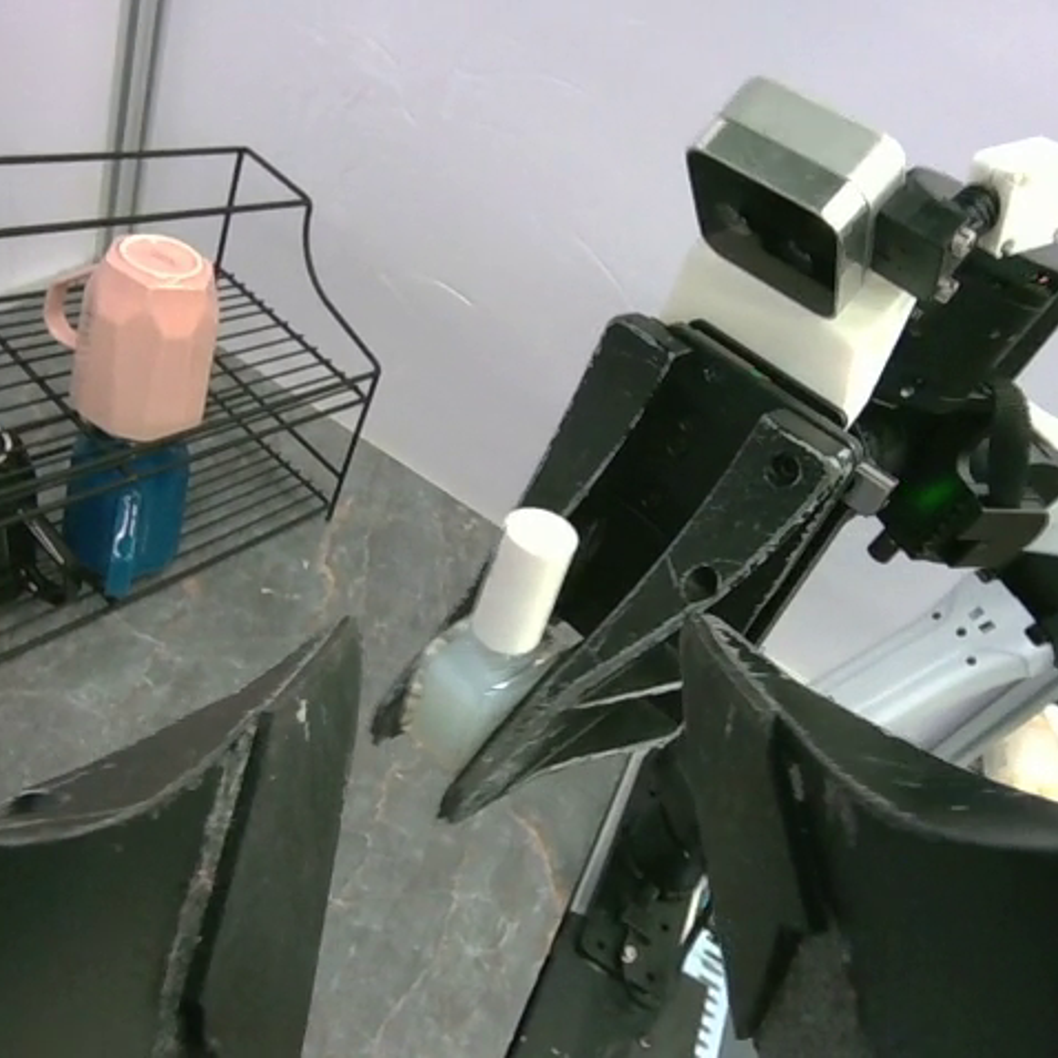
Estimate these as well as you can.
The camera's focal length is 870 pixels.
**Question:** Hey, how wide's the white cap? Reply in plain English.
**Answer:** I'd put it at 0.015 m.

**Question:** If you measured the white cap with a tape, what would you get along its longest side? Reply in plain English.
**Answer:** It's about 0.034 m long.

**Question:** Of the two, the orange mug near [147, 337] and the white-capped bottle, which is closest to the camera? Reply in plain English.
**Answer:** The white-capped bottle is closer to the camera.

